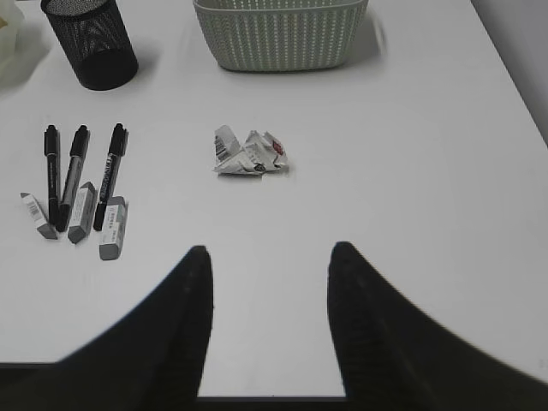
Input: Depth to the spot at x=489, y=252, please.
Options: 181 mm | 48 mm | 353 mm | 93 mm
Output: 353 mm
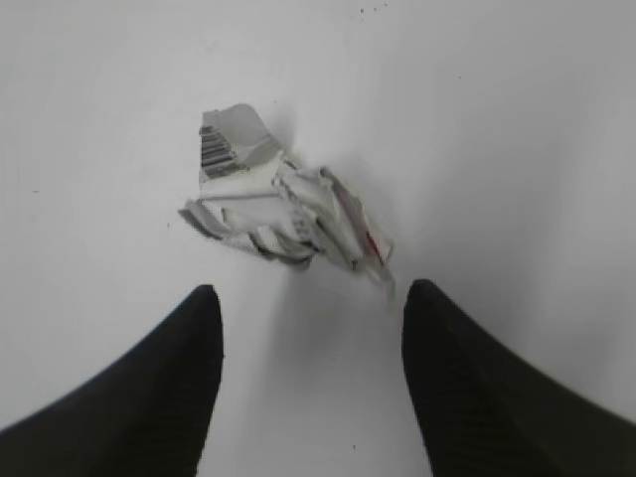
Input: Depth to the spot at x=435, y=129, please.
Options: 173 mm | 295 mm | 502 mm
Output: 173 mm
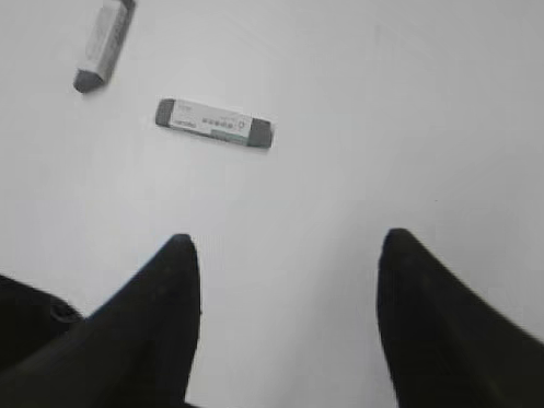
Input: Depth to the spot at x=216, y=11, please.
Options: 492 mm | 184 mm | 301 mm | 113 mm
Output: 301 mm
